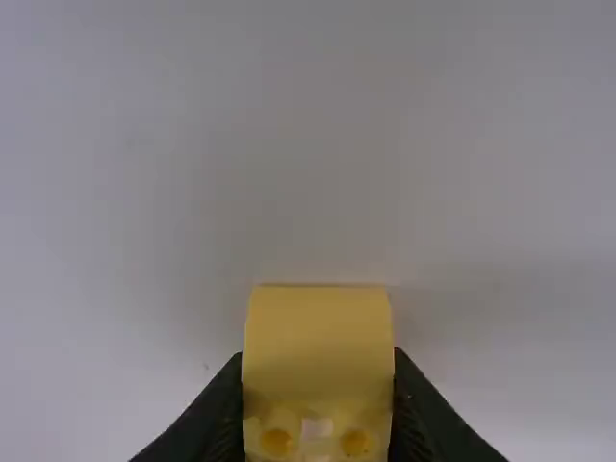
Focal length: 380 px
Tell me whether the yellow block at pixel (x=318, y=333) is above or below the gripper axis in the wrist view, and how far. Reply in plain English.
Answer: For the arm to point straight at the yellow block at pixel (x=318, y=333), its up/down shift in the gripper's own frame is 1.8 cm up.
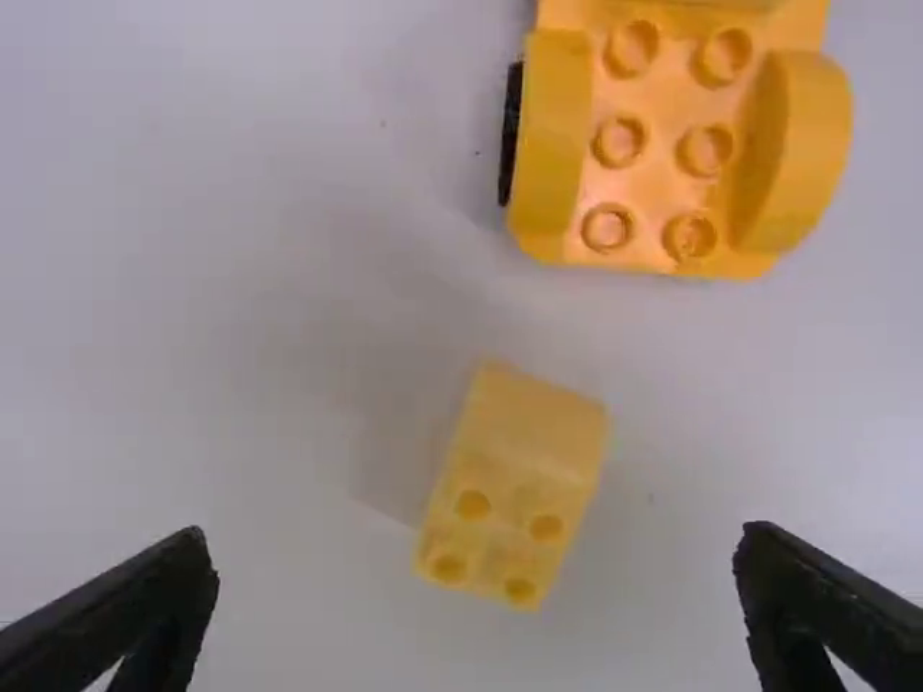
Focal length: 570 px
Tell me whether the car at pixel (x=671, y=160) is above or below the gripper axis in the wrist view, and how far. Reply in plain English.
Answer: For the arm to point straight at the car at pixel (x=671, y=160), its up/down shift in the gripper's own frame is 5.9 cm up.
